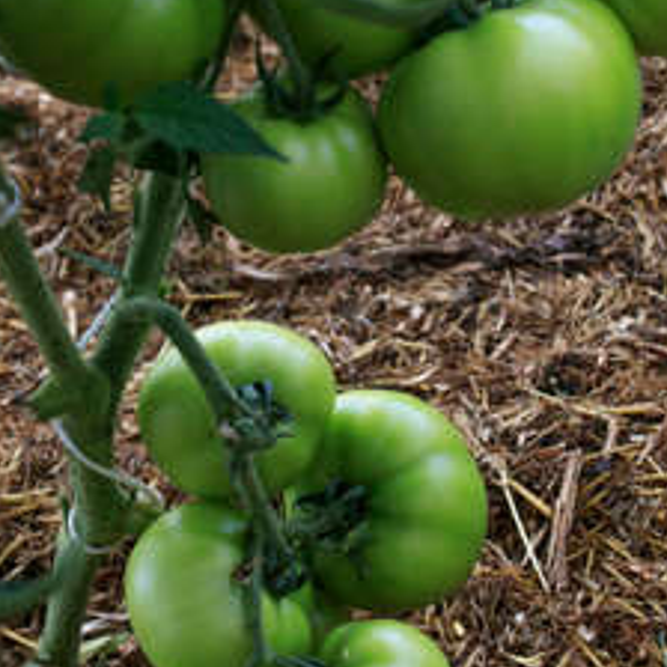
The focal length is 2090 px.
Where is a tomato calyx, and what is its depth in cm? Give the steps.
Location: (332, 516)
Edges: (290, 534), (367, 498)
Size in pixels = √((367 − 290)² + (534 − 498)²) = 85 px
Real size ≈ 3.2 cm
Depth = focal length × real size ÷ size in pixels = 2090 × 3.2 ÷ 85 = 78.7 cm
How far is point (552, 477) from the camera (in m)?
1.080
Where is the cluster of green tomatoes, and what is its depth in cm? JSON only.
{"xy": [290, 614], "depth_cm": 76.7}
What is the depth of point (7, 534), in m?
1.110
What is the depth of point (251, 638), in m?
0.745
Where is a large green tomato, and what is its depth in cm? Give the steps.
Location: (516, 108)
Edges: (394, 165), (632, 52)
Size in pixels = √((632 − 394)² + (165 − 52)²) = 263 px
Real size ≈ 7.9 cm
Depth = focal length × real size ÷ size in pixels = 2090 × 7.9 ÷ 263 = 62.8 cm
